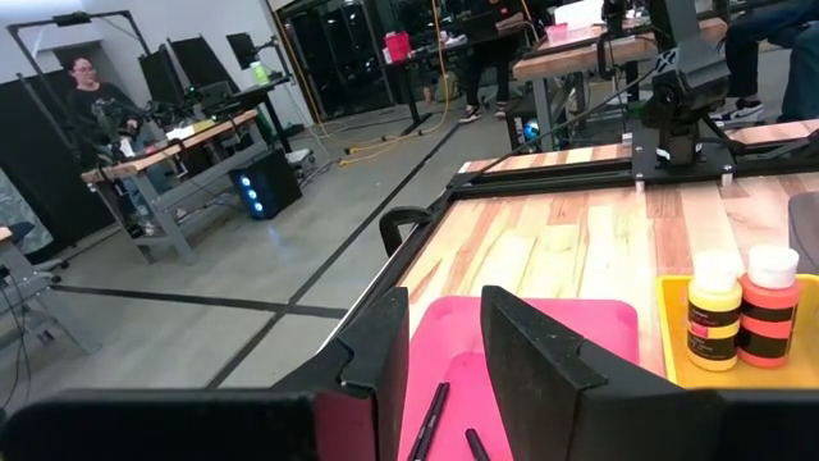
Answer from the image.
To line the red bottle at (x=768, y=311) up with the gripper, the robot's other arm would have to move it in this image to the left.
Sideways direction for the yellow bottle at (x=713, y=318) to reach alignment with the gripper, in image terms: left.
